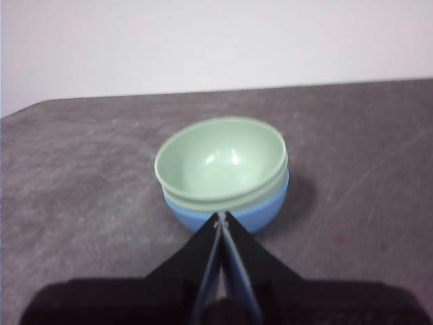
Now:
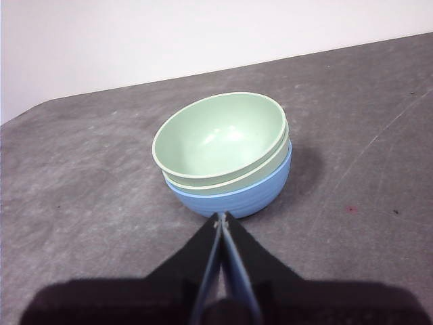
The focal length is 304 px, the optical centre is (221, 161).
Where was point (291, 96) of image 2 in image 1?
[290, 124]
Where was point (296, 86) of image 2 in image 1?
[295, 115]
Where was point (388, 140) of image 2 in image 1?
[379, 178]
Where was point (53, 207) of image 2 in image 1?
[45, 209]
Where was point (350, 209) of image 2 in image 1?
[340, 241]
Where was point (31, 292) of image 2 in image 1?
[17, 294]
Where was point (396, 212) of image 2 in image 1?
[383, 247]
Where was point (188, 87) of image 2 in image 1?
[190, 103]
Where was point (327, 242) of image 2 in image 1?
[316, 271]
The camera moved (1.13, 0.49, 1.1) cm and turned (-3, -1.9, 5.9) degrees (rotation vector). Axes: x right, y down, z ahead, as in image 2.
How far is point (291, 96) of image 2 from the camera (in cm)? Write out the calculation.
In image 1: (290, 124)
Lens distortion: small
Corrected for the turn = (290, 124) rotated by (3, 1.9, -5.9) degrees = (296, 100)
Shift in x = 296 − 291 = 5 px, too small to triangulate
Depth ≈ 53.5 cm
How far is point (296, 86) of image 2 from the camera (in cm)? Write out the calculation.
In image 1: (295, 115)
Lens distortion: small
Corrected for the turn = (295, 115) rotated by (3, 1.9, -5.9) degrees = (300, 90)
Shift in x = 300 − 296 = 4 px, too small to triangulate
Depth ≈ 56.7 cm
